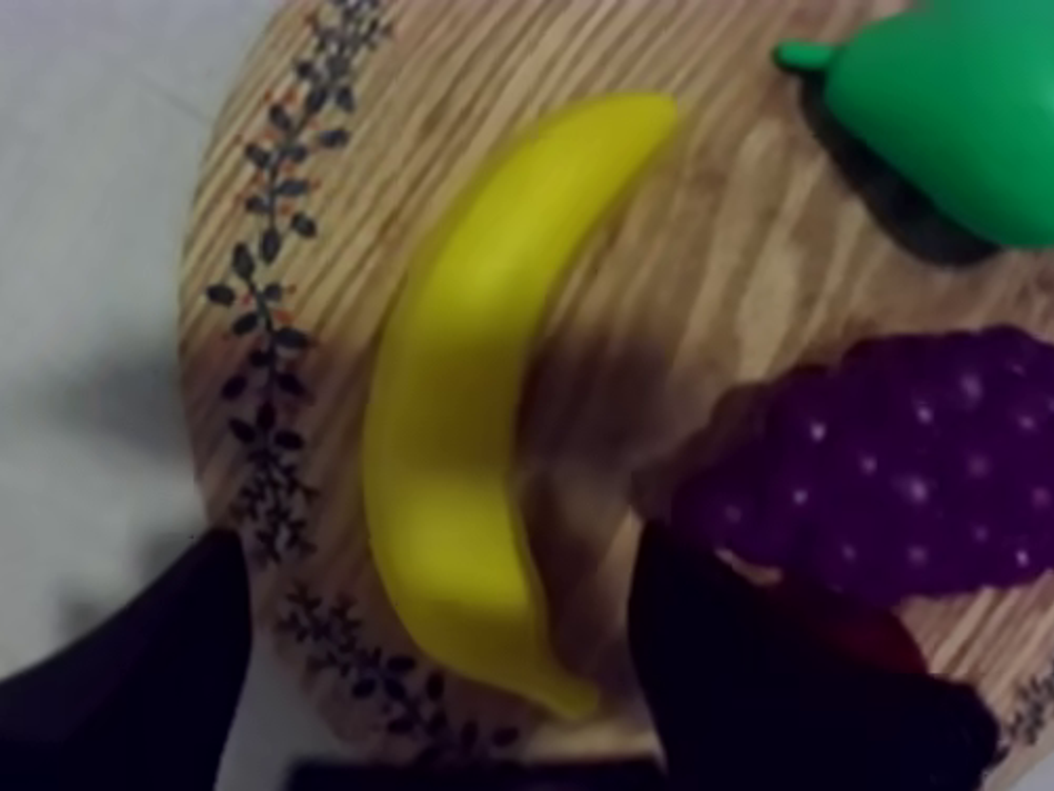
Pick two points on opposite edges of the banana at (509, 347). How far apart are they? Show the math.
Real span: about 13.3 cm
Opposite edges: (465, 676), (540, 120)
Span in the image = sqrt((540 - 465)^2 + (676 - 120)^2) = 561 px
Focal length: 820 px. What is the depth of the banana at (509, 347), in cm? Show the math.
Distance = focal length * real span / span in the image = 820 * 13.3 / 561 = 19.4 cm
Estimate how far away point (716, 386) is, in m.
0.205
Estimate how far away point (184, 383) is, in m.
0.202
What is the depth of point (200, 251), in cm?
19.9
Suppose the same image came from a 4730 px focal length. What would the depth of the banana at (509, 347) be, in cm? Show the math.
Distance = focal length * real span / span in the image = 4730 * 13.3 / 561 = 112.1 cm
